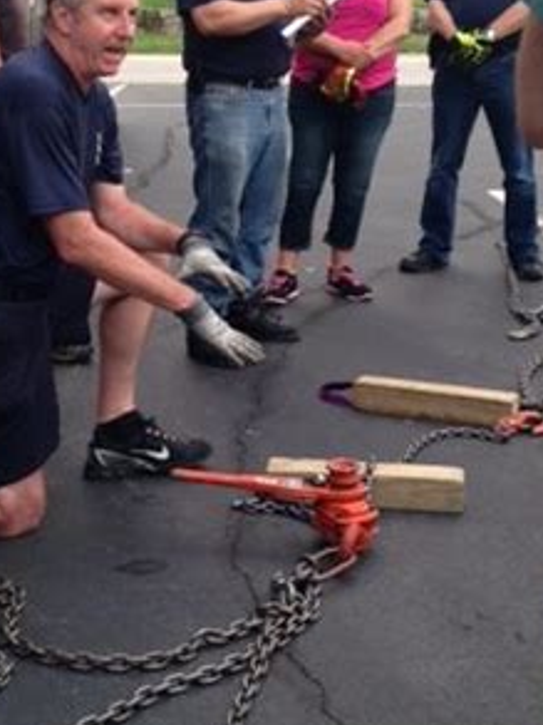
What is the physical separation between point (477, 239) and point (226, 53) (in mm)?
3011

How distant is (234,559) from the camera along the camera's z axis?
381 cm

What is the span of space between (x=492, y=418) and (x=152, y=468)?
1.29 m

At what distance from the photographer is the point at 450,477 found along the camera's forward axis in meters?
4.14

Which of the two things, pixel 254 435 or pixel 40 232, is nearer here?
pixel 40 232

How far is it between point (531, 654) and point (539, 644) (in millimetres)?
56

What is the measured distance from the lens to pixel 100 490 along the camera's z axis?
427cm

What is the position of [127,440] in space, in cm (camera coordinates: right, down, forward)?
(-46, 25, 433)

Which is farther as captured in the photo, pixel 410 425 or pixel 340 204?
pixel 340 204

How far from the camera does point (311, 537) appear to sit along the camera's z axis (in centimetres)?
394

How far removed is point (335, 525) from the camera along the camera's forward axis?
3803 millimetres

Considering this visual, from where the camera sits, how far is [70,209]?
3.58 meters

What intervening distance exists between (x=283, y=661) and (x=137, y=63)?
1636 cm

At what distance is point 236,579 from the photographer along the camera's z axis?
12.1 feet

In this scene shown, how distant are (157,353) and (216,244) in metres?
0.56

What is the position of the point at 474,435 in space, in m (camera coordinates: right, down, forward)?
(0.71, 0.25, 4.81)

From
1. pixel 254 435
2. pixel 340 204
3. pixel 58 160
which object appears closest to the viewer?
pixel 58 160

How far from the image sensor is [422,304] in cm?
653

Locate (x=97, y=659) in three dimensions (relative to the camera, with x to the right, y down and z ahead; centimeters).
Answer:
(-41, 70, 323)

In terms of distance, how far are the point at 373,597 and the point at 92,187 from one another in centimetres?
161

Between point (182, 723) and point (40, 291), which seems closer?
point (182, 723)

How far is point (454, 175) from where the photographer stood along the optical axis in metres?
6.85

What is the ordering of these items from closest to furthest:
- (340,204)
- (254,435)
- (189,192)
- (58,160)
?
(58,160), (254,435), (340,204), (189,192)
